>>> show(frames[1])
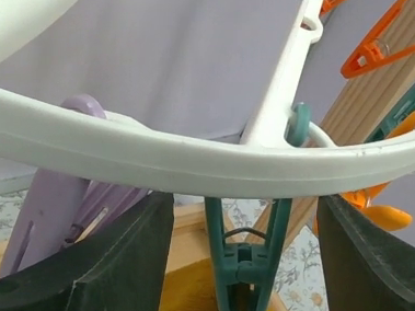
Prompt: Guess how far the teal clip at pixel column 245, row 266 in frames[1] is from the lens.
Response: 0.148 m

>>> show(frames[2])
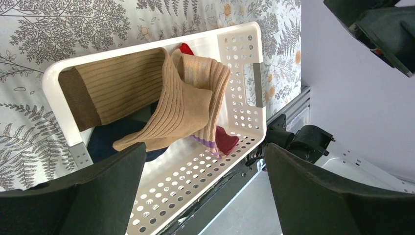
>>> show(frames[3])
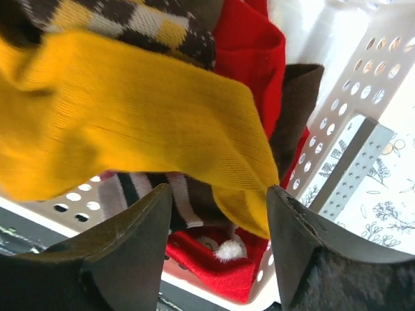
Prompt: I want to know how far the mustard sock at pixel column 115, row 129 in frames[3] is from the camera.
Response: 0.136 m

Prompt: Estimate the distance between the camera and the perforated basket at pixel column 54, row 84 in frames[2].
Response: 0.153 m

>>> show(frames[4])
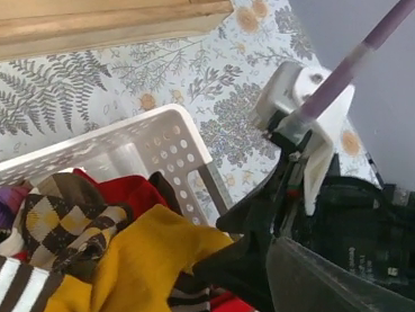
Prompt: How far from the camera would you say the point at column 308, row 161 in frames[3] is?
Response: 0.210 m

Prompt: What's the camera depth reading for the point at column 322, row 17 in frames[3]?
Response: 0.212 m

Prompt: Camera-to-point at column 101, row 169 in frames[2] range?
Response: 0.093 m

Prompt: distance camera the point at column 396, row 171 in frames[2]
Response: 0.697 m

